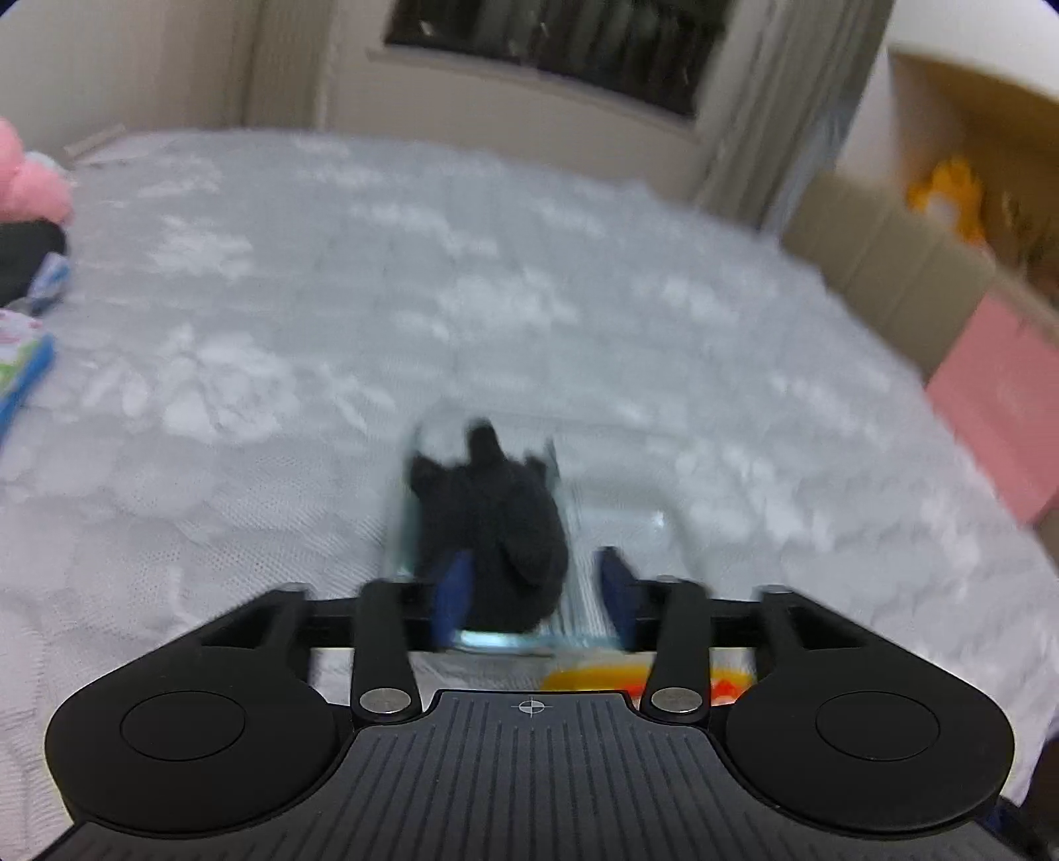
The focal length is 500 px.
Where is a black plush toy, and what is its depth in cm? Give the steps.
Pixel: (490, 506)
Edge pixels: (419, 532), (561, 522)
Span in the image = sqrt((561 - 419)^2 + (532 - 522)^2) = 142 px
Actual span: about 6.0 cm
Distance = focal length * actual span / span in the image = 500 * 6.0 / 142 = 21.1 cm
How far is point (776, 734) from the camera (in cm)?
5.3
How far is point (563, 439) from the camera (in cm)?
34.6
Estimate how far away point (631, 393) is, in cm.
41.6
